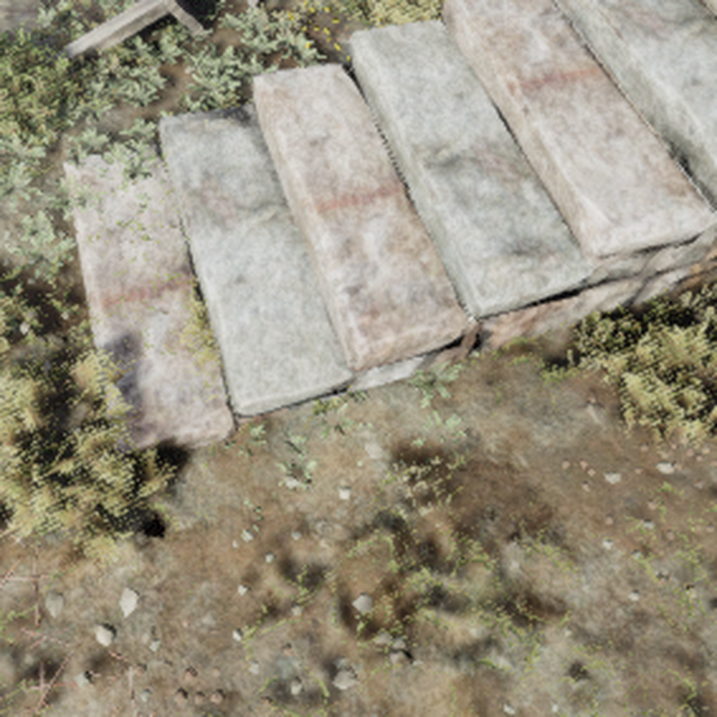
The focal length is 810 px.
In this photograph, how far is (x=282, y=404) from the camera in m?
5.05

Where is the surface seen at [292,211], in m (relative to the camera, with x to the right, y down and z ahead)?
(-0.46, -1.04, 5.48)

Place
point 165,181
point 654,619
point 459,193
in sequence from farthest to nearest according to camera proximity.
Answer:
point 165,181, point 459,193, point 654,619

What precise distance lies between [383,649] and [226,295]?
225 centimetres

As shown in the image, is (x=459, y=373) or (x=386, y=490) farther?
(x=459, y=373)

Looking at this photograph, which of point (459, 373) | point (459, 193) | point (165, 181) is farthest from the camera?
point (165, 181)

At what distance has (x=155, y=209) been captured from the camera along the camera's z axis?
570cm

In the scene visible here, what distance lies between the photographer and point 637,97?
5223 mm

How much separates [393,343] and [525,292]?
0.83 meters

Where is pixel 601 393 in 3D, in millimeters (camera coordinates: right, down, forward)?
(1531, 185, 5350)

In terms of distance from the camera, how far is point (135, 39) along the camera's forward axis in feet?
21.2

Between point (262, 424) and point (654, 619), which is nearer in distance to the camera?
point (654, 619)

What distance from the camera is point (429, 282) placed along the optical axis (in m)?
5.07

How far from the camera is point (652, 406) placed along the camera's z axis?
499 cm

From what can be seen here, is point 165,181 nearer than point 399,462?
No

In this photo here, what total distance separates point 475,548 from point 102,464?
7.19 ft

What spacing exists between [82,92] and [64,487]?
3200mm

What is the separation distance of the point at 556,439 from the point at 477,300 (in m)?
1.05

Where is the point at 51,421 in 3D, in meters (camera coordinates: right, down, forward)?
(-1.91, 0.37, 5.01)

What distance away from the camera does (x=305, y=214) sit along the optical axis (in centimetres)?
521

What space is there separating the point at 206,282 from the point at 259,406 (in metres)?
0.89

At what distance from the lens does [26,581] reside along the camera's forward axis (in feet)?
15.7

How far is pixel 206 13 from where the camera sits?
22.4 ft
